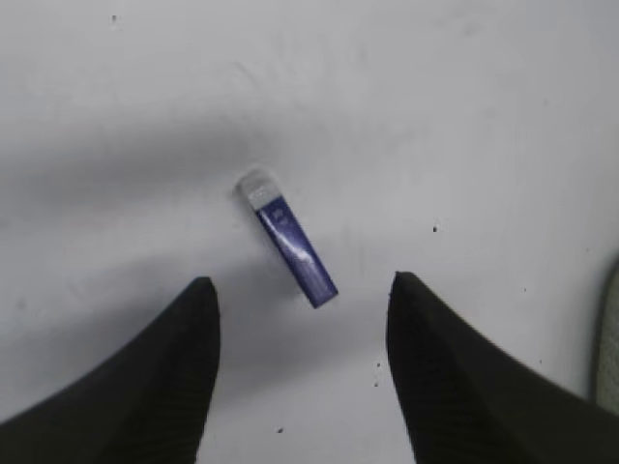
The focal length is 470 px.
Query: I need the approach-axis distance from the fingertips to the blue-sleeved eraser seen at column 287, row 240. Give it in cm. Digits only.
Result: 4.4
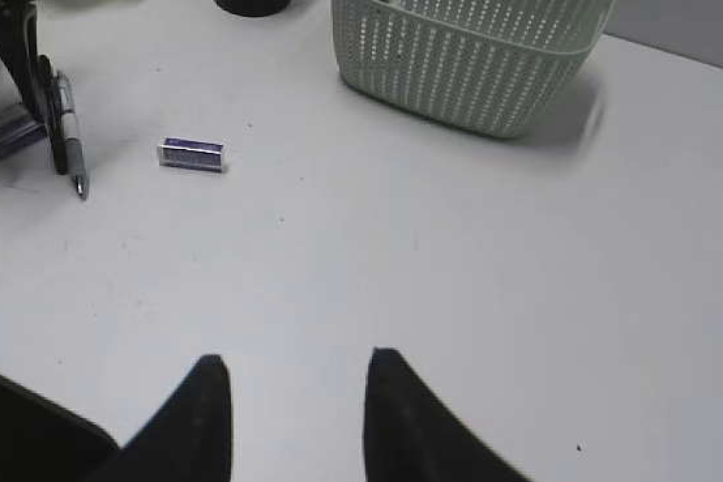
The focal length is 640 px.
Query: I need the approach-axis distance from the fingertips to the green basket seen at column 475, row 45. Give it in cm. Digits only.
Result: 36.7
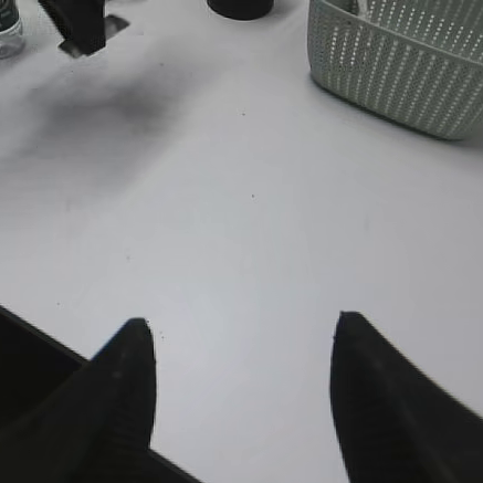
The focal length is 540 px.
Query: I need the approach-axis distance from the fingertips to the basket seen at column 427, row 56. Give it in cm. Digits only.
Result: 36.0
